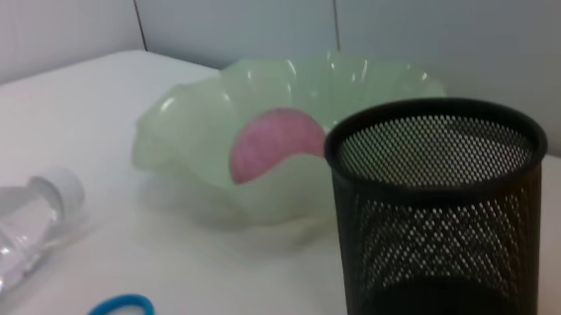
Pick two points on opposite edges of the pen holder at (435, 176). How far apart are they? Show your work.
True size ≈ 7.4 cm
Edge pixels: (337, 218), (539, 218)
Apparent size = 539 − 337 = 202 px
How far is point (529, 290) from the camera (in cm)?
23.1
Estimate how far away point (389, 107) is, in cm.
26.7
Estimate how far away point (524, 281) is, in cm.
22.6
